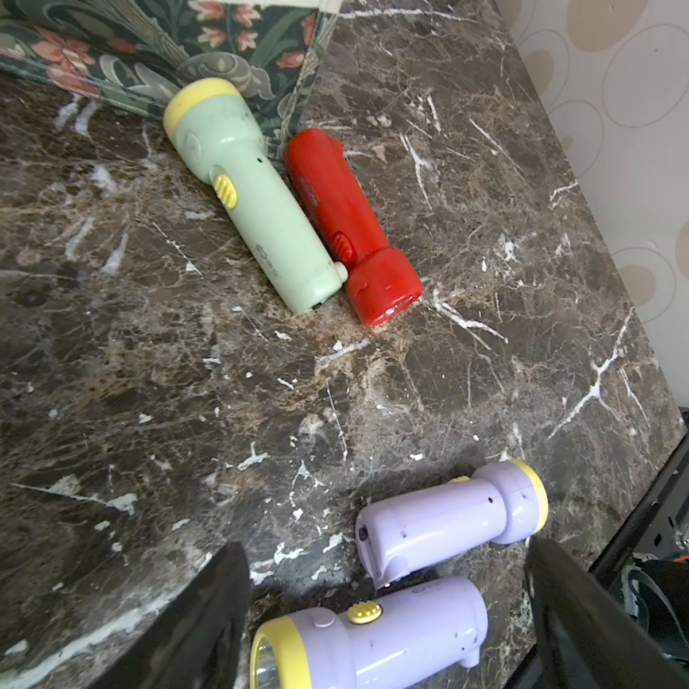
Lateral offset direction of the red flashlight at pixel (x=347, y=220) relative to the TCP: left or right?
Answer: left
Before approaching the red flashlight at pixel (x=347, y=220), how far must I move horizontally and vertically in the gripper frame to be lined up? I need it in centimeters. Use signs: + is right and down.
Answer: (-2, -4)
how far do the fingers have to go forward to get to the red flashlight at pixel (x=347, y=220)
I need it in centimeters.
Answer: 18
